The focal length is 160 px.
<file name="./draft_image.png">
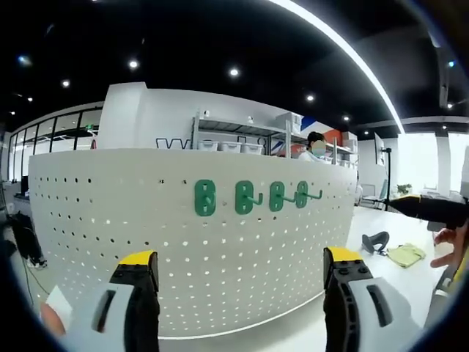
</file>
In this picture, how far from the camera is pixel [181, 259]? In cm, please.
17.6 centimeters or so.
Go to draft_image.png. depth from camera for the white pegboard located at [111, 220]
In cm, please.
It's 13.9 centimeters away.
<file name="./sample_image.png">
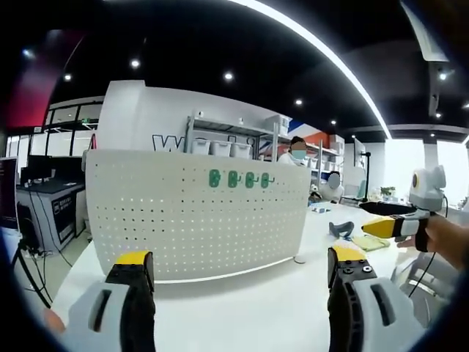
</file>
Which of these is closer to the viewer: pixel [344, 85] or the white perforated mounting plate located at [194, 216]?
The white perforated mounting plate located at [194, 216] is nearer the lens.
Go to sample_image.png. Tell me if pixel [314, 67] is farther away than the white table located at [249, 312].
yep
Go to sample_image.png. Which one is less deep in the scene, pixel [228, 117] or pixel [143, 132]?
Pixel [143, 132] is nearer the lens.
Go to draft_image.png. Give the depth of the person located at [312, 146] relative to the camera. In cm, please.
About 144.6 centimeters.
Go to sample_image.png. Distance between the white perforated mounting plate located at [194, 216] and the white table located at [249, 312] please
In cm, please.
28.8 centimeters or so.
